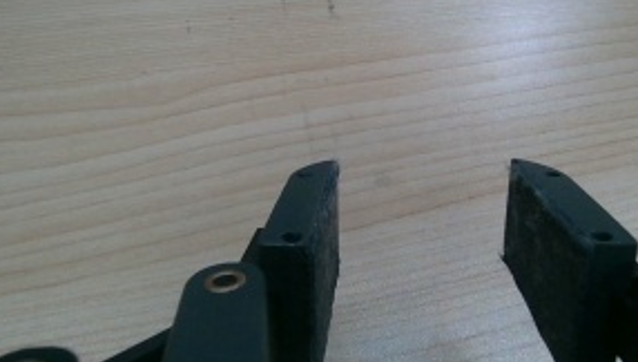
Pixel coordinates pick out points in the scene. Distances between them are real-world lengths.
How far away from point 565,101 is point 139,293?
164 mm

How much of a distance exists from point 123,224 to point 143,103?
0.05 meters

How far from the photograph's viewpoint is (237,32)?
21.3 cm

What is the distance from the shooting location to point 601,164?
16.1 centimetres

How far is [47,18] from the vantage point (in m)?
0.22

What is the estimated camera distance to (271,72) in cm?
19.7

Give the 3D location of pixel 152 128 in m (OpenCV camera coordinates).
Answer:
(-0.059, -0.019, 0.180)

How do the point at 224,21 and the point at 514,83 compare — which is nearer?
the point at 514,83

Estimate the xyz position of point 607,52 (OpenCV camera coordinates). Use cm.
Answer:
(12.7, -5.6, 19.8)

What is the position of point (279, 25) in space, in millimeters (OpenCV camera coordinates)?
(-17, -68, 215)

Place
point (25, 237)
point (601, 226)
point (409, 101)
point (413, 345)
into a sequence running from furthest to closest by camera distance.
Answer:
1. point (409, 101)
2. point (25, 237)
3. point (413, 345)
4. point (601, 226)

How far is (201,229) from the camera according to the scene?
0.15m

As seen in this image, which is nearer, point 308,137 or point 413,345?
point 413,345

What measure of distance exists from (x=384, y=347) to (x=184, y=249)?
2.58 inches

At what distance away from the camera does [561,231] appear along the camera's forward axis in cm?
7.6

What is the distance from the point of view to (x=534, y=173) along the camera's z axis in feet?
0.30

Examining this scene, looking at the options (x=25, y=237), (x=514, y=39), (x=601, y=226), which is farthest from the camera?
(x=514, y=39)

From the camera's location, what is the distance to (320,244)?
8.3 centimetres

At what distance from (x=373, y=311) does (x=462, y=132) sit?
2.99 inches

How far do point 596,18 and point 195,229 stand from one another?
20.1cm

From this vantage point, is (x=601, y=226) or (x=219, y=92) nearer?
(x=601, y=226)

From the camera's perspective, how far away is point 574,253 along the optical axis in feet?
0.24

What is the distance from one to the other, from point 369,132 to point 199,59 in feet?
0.26
